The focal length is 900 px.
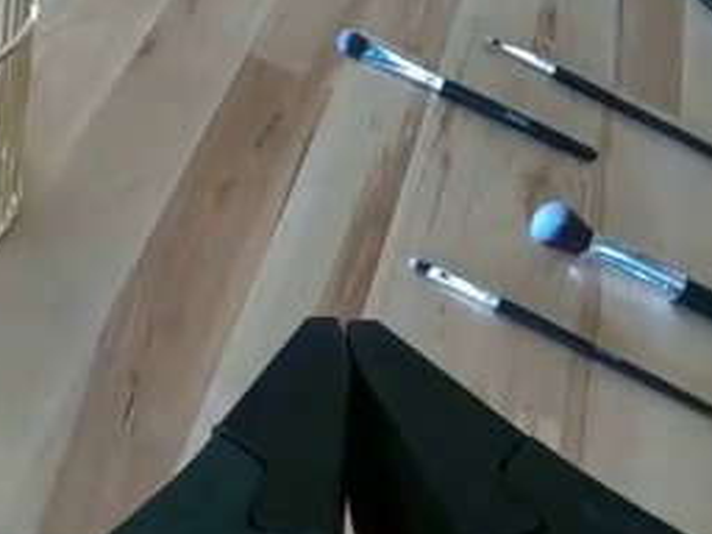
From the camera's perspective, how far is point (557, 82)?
18.90 inches

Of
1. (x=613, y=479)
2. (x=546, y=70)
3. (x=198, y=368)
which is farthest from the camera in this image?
(x=546, y=70)

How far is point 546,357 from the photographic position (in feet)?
1.258

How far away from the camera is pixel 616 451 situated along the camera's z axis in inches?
14.59

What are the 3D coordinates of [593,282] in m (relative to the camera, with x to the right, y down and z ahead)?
(0.105, 0.006, 0.414)

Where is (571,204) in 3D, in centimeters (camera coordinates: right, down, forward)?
(10.0, -3.0, 43.6)

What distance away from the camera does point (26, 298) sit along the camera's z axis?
0.315 metres

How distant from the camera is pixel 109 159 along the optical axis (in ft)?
1.175

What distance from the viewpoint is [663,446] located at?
1.248 feet

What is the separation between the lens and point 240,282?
0.350 meters

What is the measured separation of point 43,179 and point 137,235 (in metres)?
0.044

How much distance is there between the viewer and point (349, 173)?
0.397 meters

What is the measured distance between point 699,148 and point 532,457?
0.452 metres

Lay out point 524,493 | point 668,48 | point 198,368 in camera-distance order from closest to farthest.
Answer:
point 524,493 → point 198,368 → point 668,48

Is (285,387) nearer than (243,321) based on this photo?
Yes

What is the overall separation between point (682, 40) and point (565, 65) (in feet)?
0.319

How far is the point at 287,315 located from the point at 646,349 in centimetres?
16.1

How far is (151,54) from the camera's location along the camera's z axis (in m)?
0.394

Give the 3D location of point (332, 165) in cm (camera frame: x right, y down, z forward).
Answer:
(-1.1, -4.5, 39.7)

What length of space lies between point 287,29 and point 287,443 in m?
0.383

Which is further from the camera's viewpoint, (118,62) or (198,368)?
(118,62)

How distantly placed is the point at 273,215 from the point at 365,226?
0.040m

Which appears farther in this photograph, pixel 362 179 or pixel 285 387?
pixel 362 179
